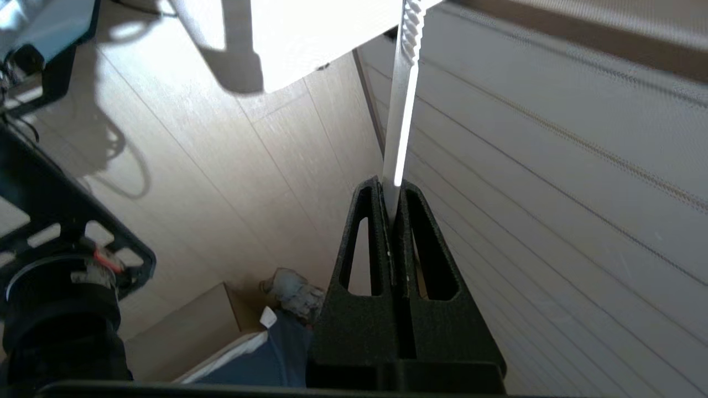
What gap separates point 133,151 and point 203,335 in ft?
2.19

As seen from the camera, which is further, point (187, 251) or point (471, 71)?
point (187, 251)

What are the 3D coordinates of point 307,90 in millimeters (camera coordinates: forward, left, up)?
(1059, 145, 319)

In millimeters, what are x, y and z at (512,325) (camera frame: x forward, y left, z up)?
(1203, -530, -432)

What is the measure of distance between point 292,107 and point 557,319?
0.94 m

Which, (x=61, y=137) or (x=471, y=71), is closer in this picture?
(x=471, y=71)

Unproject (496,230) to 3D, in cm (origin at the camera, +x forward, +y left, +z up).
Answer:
(92.9, -36.5, -8.3)

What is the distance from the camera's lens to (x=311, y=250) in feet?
4.78

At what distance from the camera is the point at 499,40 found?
22.27 inches

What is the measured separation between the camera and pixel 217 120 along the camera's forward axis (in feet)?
3.28

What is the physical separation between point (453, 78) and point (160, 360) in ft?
4.24

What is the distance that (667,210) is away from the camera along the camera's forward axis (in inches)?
18.96

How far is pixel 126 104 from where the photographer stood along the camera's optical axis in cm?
88.3

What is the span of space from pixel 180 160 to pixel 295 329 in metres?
0.67

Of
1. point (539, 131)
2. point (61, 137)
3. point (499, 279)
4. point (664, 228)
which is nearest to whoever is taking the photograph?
point (664, 228)

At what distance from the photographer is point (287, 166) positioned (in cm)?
118.1

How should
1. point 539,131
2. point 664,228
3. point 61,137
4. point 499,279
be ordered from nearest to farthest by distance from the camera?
point 664,228 → point 539,131 → point 61,137 → point 499,279

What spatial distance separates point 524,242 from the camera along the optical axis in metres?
0.84

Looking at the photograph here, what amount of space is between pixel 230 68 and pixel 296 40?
0.147 ft

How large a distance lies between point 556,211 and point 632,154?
0.22m

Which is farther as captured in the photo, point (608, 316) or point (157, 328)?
point (157, 328)

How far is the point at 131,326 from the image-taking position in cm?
129.9

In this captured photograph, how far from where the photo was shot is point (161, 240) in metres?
1.15
